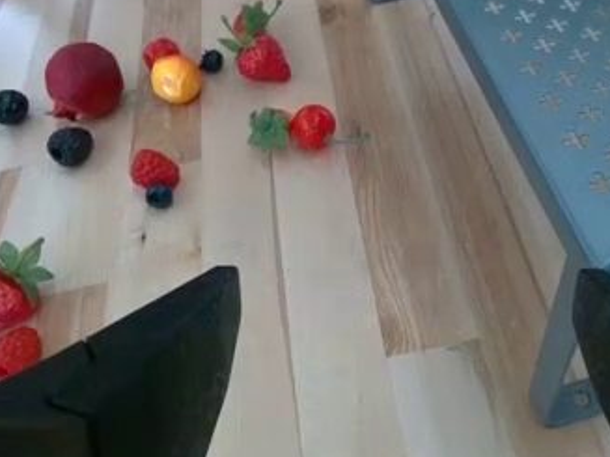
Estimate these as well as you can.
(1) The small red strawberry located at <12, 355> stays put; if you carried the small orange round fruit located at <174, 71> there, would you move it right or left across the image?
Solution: left
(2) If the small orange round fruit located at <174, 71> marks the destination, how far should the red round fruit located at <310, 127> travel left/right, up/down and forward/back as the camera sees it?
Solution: left: 0.089 m; up: 0.039 m; forward: 0.036 m
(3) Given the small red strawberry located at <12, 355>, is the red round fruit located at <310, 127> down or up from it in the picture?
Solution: up
